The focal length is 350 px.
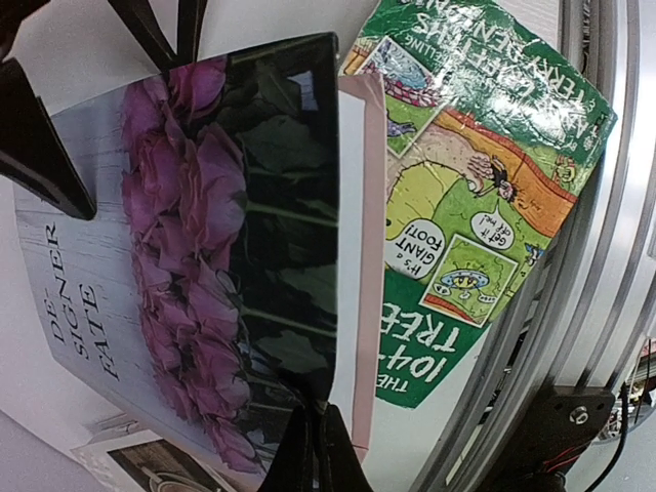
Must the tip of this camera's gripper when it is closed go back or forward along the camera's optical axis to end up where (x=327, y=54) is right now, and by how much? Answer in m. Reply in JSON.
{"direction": "back", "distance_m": 0.029}

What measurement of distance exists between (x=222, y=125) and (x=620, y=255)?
0.215m

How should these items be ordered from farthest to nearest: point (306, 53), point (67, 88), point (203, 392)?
1. point (67, 88)
2. point (203, 392)
3. point (306, 53)

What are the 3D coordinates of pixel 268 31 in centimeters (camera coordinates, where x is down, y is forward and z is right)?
(-10.9, 15.9, -2.6)

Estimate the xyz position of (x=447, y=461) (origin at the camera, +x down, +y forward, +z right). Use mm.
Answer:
(167, 215, 97)

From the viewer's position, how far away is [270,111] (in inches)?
2.87

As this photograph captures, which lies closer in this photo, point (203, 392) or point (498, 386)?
point (203, 392)

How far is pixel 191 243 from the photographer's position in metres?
0.093

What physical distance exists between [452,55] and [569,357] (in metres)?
0.187

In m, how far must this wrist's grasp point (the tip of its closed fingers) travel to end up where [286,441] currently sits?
0.023

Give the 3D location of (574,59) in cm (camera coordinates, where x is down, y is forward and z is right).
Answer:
(-9.9, 13.9, 14.1)

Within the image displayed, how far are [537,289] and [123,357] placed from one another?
218 mm

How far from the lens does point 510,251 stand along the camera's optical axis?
0.149 meters

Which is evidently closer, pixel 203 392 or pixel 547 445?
pixel 203 392

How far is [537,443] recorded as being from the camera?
0.597 ft

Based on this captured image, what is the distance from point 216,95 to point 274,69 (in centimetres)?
1.8

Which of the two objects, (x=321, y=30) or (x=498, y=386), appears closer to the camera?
(x=321, y=30)

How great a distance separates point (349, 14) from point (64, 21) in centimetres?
20.1

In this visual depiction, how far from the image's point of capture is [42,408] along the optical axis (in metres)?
0.283

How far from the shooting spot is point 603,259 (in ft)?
0.504

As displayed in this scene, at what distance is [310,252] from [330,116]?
0.029 metres

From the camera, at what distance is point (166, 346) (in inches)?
4.45

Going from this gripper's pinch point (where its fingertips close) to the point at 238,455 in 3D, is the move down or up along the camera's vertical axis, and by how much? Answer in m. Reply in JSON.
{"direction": "down", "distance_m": 0.027}

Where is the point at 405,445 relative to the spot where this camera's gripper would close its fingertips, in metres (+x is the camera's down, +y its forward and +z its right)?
(0.095, 0.124, 0.063)

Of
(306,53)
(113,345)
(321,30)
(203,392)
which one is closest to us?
(306,53)

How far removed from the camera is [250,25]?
0.521ft

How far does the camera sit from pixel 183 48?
5.73 inches
